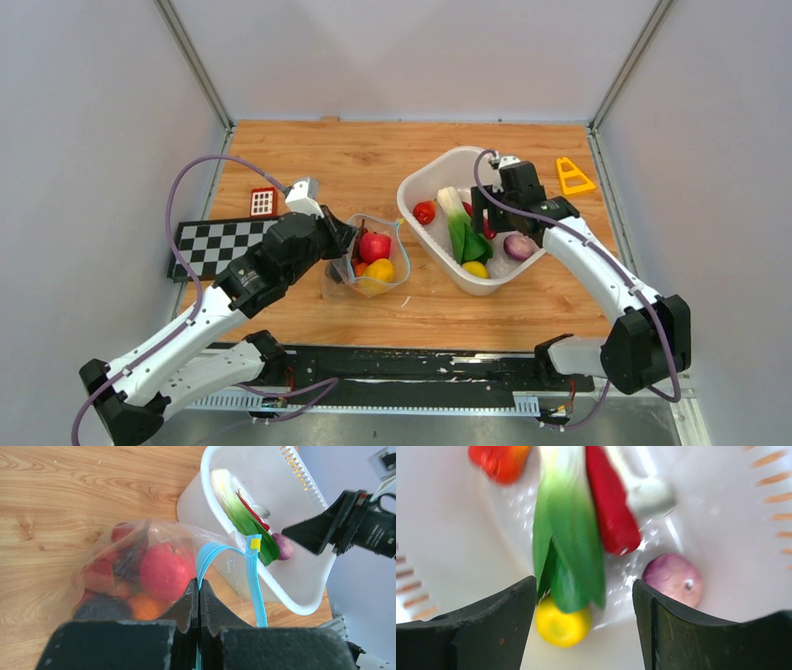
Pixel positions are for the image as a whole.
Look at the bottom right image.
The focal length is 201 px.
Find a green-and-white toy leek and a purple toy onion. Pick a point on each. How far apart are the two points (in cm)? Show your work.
Green-and-white toy leek: pixel (569, 549), depth ≈ 19.7 cm
Purple toy onion: pixel (673, 579), depth ≈ 21.0 cm
Gap across the image ≈ 11.3 cm
Depth gap = 21.0 - 19.7 = 1.3 cm
Straight-line distance = √(gap across the image² + depth gap²) = √(11.3² + 1.3²) = 11.4 cm
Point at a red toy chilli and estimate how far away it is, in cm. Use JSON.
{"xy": [612, 516], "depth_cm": 21.2}
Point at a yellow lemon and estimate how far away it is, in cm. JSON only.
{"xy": [563, 625], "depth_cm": 23.2}
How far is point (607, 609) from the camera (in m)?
0.29
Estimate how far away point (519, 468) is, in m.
0.23
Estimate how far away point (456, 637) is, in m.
0.06
